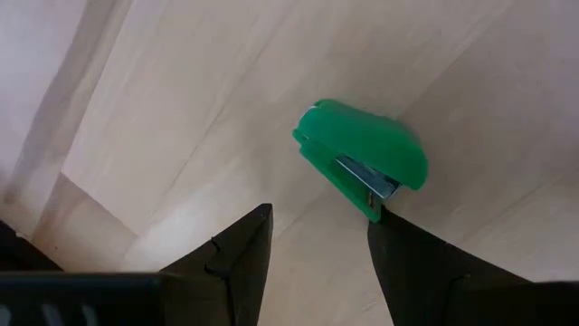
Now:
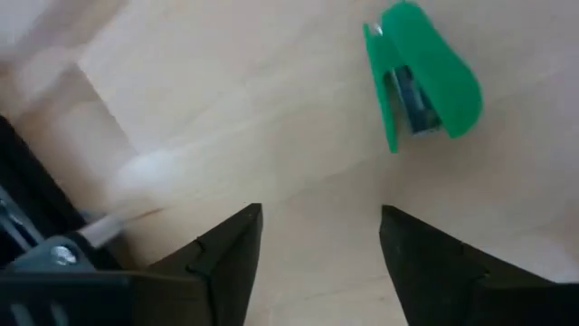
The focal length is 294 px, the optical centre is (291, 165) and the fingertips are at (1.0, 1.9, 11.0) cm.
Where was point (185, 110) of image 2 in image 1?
[162, 182]
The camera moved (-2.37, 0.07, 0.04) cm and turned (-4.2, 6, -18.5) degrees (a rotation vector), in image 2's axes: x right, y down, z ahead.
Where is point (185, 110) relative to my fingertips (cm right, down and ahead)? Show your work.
In image 1: (162, 182)
Lens distortion: small
Without the rotation = (162, 182) rotated by (4.2, -6, 18.5) degrees = (128, 112)
Disparity in x = 128 - 185 = -57 px
Pixels from centre = 128 - 291 = -163 px
Depth = (focal length * move right - pixels from centre * move ahead) / disparity = (294 * (-2.37) - (-163) * 0.04) / (-57) = (-696.78 - (-6.52)) / (-57) = -690.26 / (-57) = 12.1 cm
Right of the camera = (x - centre x) * depth / focal length = (185 - 291) * 12.1 / 294 = -4.4 cm
Down from the camera = (y - centre y) * depth / focal length = (110 - 165) * 12.1 / 294 = -2.3 cm
From the fingertips = (right, down, depth) - fingertips = (-4.4, -2.3, 12.1) - (1.0, 1.9, 11.0) = (-5.4, -4.2, 1.1) cm
Between the fingers? no
